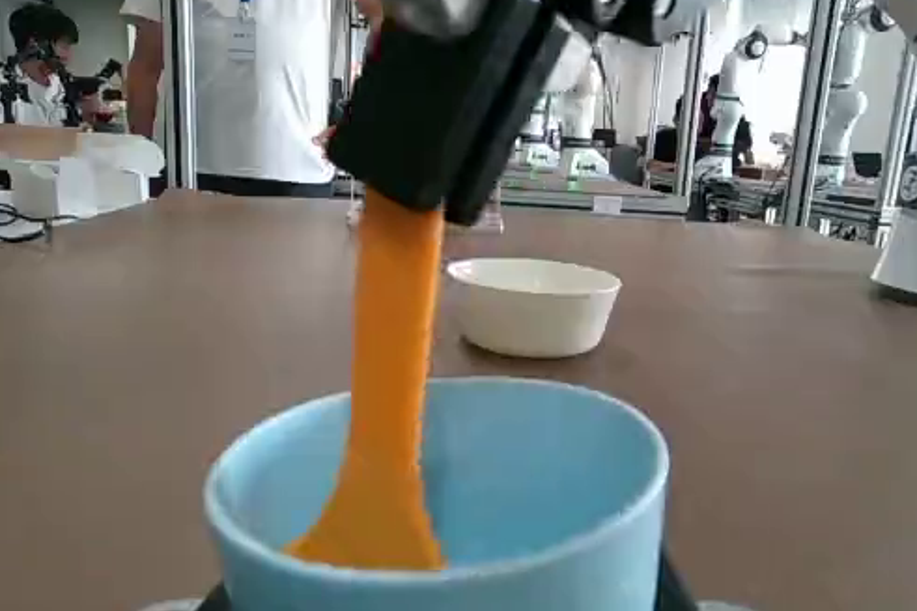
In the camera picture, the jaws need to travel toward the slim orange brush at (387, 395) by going up.
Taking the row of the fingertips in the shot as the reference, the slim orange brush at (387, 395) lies above it.
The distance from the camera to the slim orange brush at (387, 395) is 11.4 cm.
